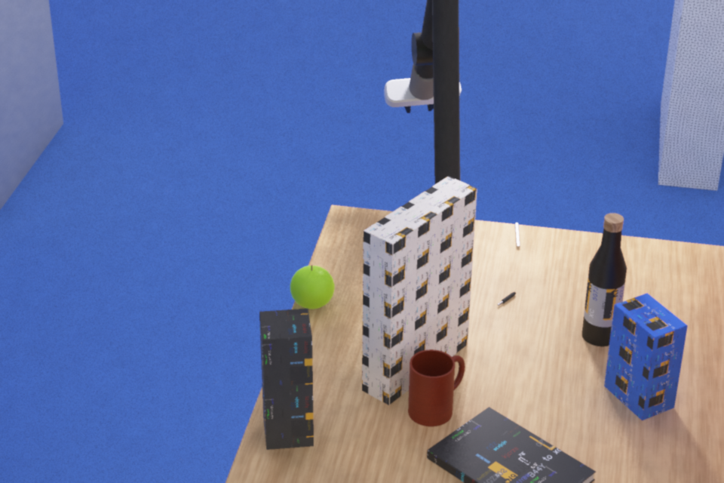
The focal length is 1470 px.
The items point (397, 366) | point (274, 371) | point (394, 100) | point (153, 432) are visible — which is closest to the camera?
point (274, 371)

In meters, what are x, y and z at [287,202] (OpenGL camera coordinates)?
(-0.227, 0.119, -4.496)

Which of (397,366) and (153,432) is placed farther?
(153,432)

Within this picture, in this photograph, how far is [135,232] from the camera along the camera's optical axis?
4350 mm

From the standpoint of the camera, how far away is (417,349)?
228.7cm

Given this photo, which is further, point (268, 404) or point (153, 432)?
point (153, 432)

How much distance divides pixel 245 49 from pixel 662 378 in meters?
3.386

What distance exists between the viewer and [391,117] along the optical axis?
4950mm

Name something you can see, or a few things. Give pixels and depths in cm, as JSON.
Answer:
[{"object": "mug", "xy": [433, 386], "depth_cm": 220.0}, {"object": "bottle", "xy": [605, 284], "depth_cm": 234.4}]

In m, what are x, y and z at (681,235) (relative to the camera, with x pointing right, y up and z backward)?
(0.947, 0.019, -4.361)

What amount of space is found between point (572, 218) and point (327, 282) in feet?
6.865

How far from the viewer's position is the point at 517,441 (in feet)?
7.192

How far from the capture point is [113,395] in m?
3.723

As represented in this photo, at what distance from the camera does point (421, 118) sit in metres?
4.948

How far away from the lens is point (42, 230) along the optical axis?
4.356m

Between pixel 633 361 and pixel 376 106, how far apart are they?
2880 millimetres

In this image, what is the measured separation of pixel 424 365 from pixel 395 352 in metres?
0.054

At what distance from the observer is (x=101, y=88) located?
5107mm
